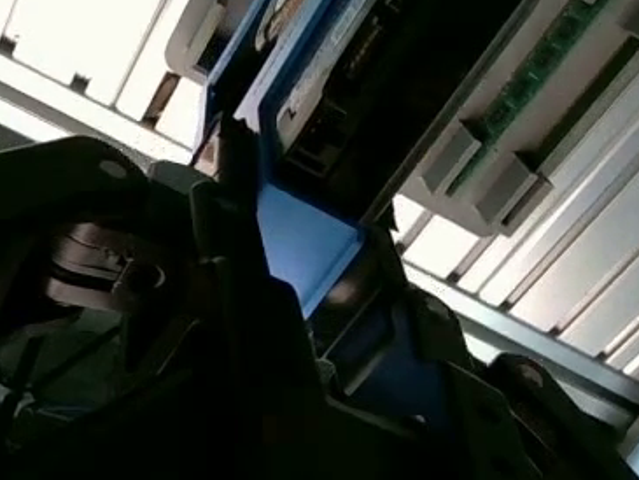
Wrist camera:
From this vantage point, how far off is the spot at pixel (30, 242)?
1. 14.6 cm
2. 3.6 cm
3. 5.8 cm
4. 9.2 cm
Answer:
4
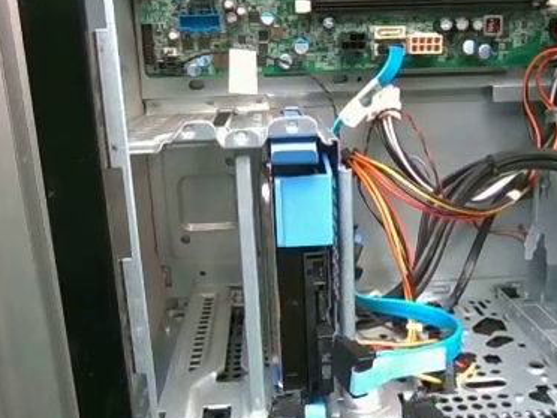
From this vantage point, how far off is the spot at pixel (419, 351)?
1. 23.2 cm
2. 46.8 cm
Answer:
1
